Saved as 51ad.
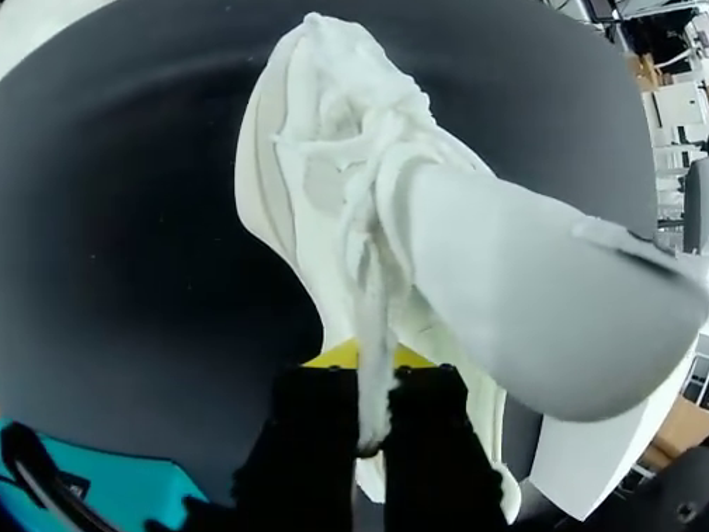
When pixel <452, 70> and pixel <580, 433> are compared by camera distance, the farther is pixel <580, 433>.
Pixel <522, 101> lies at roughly 21.0 cm from the camera.
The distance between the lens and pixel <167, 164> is 15.6 cm.
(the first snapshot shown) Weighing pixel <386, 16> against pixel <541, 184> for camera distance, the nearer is pixel <386, 16>.
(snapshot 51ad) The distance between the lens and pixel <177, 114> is 15.1 cm.
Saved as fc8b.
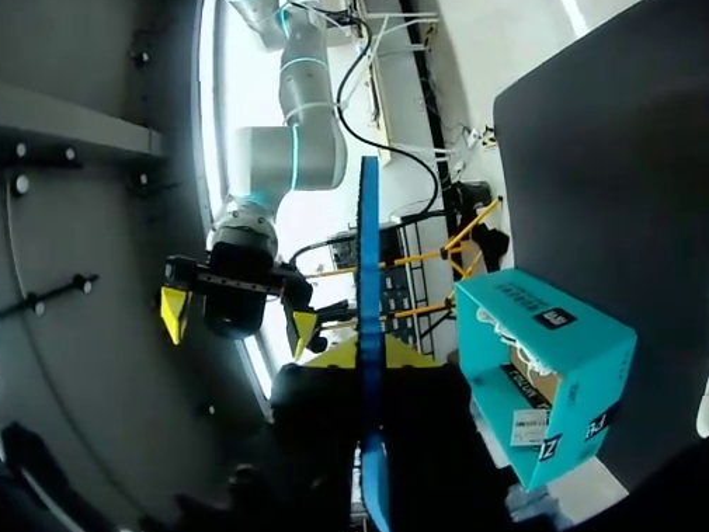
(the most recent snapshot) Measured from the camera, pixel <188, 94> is 257.7 cm away.
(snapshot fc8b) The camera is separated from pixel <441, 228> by 314.7 cm.
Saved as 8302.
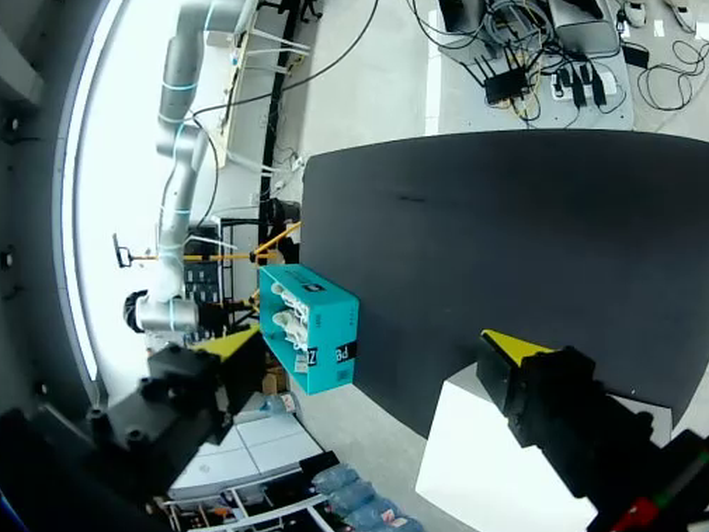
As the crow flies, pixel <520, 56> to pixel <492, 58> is 13.3 cm.
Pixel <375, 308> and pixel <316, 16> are 330.8 cm apart.
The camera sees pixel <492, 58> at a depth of 93.2 cm.
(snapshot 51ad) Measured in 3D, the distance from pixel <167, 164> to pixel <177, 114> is 3.5 cm.
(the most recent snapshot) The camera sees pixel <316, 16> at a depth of 238.3 cm.
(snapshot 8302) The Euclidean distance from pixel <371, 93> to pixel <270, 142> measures 200.2 cm.
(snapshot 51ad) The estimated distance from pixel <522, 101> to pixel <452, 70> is 8.1 cm.
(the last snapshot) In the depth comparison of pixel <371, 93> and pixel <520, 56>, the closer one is pixel <520, 56>.
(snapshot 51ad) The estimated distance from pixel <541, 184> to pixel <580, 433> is 28.9 cm.
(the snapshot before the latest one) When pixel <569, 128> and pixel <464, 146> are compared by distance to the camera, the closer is pixel <569, 128>.
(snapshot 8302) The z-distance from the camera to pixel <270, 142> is 341.0 cm.
